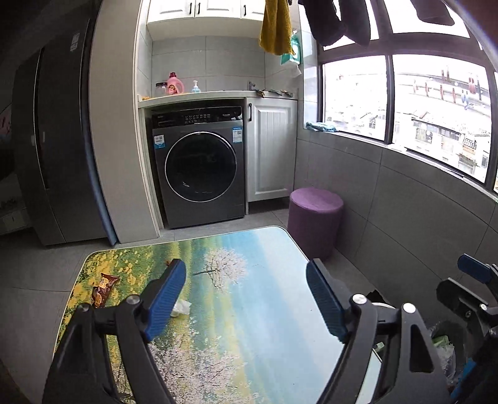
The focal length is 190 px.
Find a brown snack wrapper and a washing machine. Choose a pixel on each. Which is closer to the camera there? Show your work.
Brown snack wrapper: at (101, 292), depth ~ 27.8 cm
Washing machine: at (199, 143), depth ~ 113.0 cm
Depths: 27.8 < 113.0
Closer: brown snack wrapper
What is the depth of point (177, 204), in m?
1.262
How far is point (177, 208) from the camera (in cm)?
127.7
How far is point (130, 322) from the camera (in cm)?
5.4
